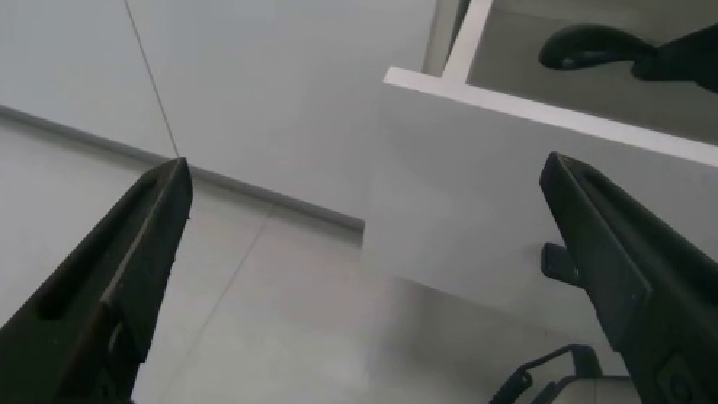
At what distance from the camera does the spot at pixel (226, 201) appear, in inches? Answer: 32.5
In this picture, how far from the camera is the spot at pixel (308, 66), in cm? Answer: 54.0
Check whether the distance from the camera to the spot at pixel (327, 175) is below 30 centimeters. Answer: no
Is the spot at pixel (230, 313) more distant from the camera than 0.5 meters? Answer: yes
